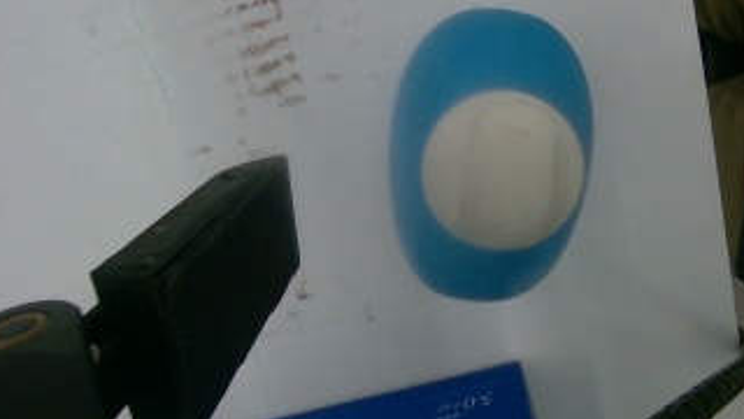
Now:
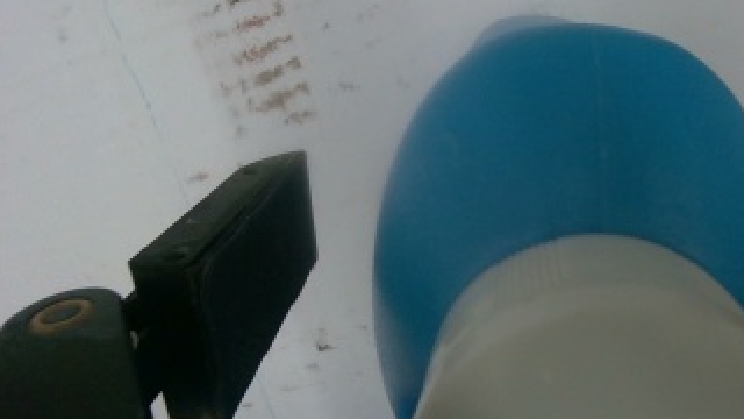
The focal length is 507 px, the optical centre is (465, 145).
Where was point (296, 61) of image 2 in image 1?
[291, 56]
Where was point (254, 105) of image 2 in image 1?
[255, 91]
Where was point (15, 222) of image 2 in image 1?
[30, 190]
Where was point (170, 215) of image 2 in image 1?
[175, 183]
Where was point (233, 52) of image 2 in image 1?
[239, 47]
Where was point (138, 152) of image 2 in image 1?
[150, 129]
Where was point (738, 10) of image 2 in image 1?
[626, 27]
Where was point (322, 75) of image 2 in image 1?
[312, 67]
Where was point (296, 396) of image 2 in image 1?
[277, 342]
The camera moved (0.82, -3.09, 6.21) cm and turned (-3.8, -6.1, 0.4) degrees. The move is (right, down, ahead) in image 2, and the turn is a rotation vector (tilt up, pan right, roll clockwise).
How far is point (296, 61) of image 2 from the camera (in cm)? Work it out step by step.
Same point in image 1: (291, 56)
Lens distortion: small
With the camera's turn undone = (291, 56) rotated by (3.8, 6.1, -0.4) degrees = (347, 25)
Parallax in x = 347 - 296 = 51 px
Pixels from centre = 347 - 465 = -118 px
Depth = (focal length * move right - pixels from centre * move ahead) / parallax = (507 * 0.82 - (-118) * 6.21) / 51 = (415.74 - (-732.78)) / 51 = 1148.52 / 51 = 22.5 cm
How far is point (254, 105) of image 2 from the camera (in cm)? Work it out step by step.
Same point in image 1: (255, 91)
Lens distortion: small
With the camera's turn undone = (255, 91) rotated by (3.8, 6.1, -0.4) degrees = (314, 61)
Parallax in x = 314 - 254 = 60 px
Pixels from centre = 314 - 465 = -151 px
Depth = (focal length * move right - pixels from centre * move ahead) / parallax = (507 * 0.82 - (-151) * 6.21) / 60 = (415.74 - (-937.71)) / 60 = 1353.45 / 60 = 22.6 cm
